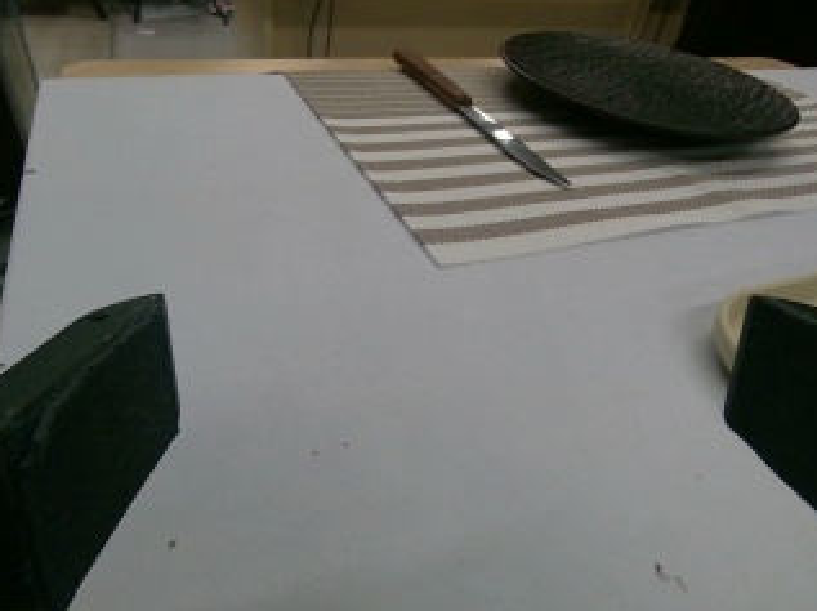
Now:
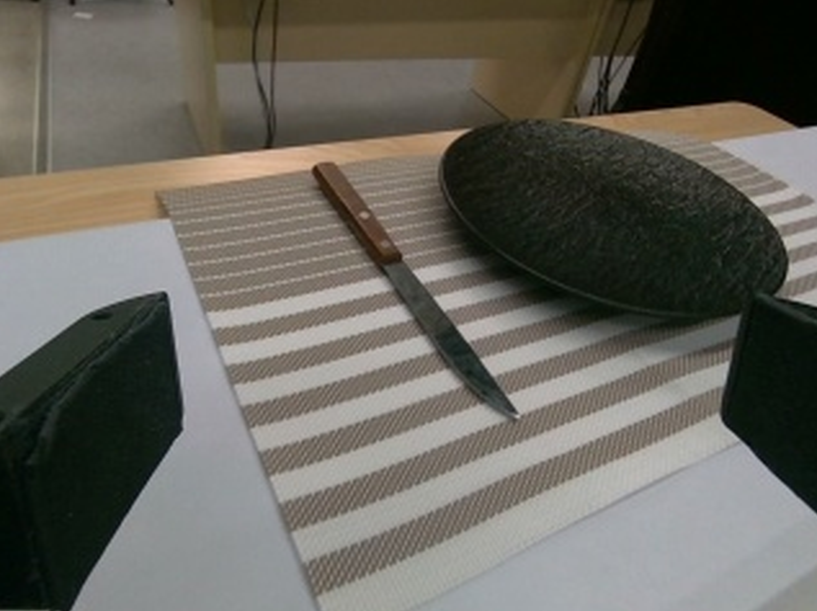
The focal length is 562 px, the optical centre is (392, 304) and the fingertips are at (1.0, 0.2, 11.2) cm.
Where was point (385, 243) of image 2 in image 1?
[458, 92]
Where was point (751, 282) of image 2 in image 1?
[766, 127]
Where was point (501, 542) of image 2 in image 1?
[561, 240]
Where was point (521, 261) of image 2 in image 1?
[569, 94]
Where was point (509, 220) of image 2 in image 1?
[560, 76]
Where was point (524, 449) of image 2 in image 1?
[577, 202]
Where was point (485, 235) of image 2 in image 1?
[541, 81]
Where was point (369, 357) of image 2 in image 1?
[449, 150]
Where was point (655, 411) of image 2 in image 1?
[684, 196]
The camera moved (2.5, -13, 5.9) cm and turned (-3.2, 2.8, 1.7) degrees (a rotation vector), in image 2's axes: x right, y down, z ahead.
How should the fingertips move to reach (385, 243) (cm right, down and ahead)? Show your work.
In image 1: (458, 92)
Lens distortion: small
Without the rotation = (458, 92) rotated by (3.2, -2.8, -1.7) degrees = (425, 55)
Shift in y = 55 − 243 = -188 px
Pixels from centre = 55 − 304 = -249 px
Depth = (focal length × move down − pixels from centre × move ahead) / shift = (562 × (-13) − (-249) × 5.9) / (-188) = (-7306 − (-1469.1)) / (-188) = -5836.9 / (-188) = 31.0 cm
Right of the camera = (x − centre x) × depth / focal length = (385 − 392) × 31.0 / 562 = -0.4 cm
Down from the camera = (y − centre y) × depth / focal length = (243 − 304) × 31.0 / 562 = -3.4 cm
Offset = (right, down, depth) − fingertips = (-0.4, -3.4, 31.0) − (1.0, 0.2, 11.2) = (-1.4, -3.6, 19.8) cm
Between the fingers? no
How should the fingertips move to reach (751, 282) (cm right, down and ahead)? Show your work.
In image 1: (766, 127)
Lens distortion: small
Without the rotation = (766, 127) rotated by (3.2, -2.8, -1.7) degrees = (729, 87)
Shift in y = 87 − 282 = -195 px
Pixels from centre = 87 − 304 = -217 px
Depth = (focal length × move down − pixels from centre × move ahead) / shift = (562 × (-13) − (-217) × 5.9) / (-195) = (-7306 − (-1280.3)) / (-195) = -6025.7 / (-195) = 30.9 cm
Right of the camera ≈ 20.0 cm
Down from the camera ≈ -1.2 cm
Offset = (right, down, depth) − fingertips = (20.0, -1.2, 30.9) − (1.0, 0.2, 11.2) = (19.0, -1.4, 19.7) cm
Between the fingers? no
